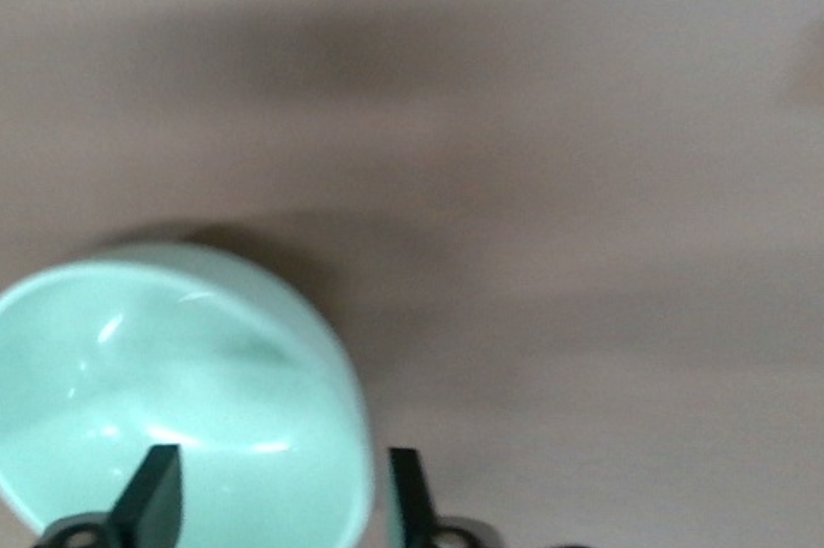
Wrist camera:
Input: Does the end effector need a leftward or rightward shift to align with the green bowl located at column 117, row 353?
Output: left
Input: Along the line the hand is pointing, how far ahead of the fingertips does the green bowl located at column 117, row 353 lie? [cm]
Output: 8 centimeters
